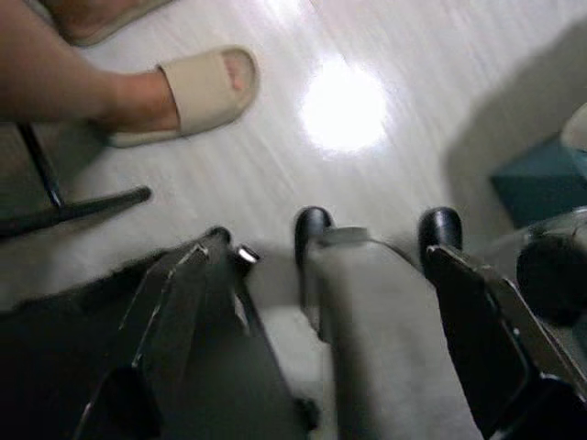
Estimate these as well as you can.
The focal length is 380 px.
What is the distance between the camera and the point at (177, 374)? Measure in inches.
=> 3.3in.
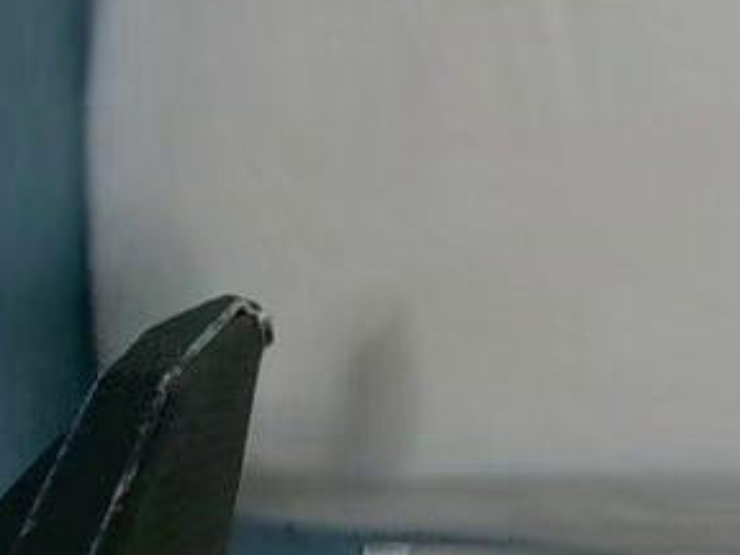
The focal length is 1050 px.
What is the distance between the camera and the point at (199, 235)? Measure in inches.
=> 15.3in.
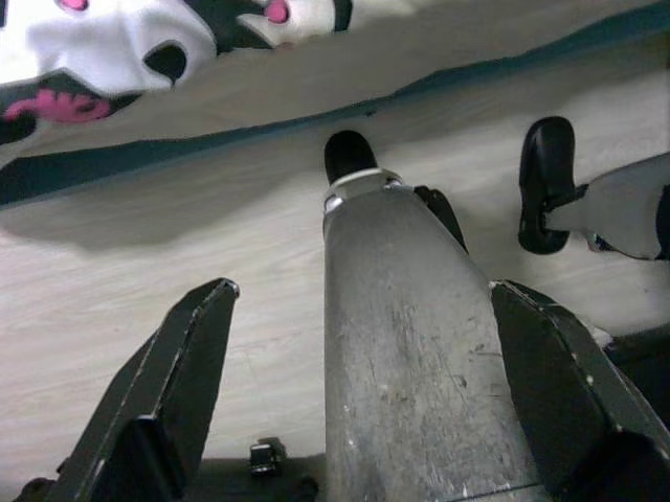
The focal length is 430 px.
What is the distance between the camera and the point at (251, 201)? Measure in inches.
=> 23.8in.
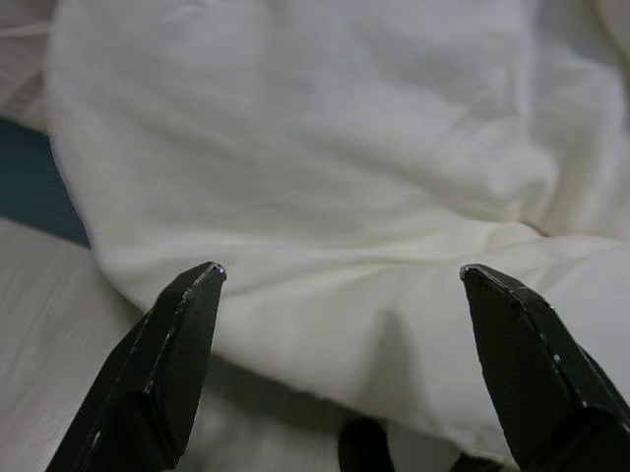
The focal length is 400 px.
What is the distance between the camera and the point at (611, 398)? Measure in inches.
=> 2.5in.
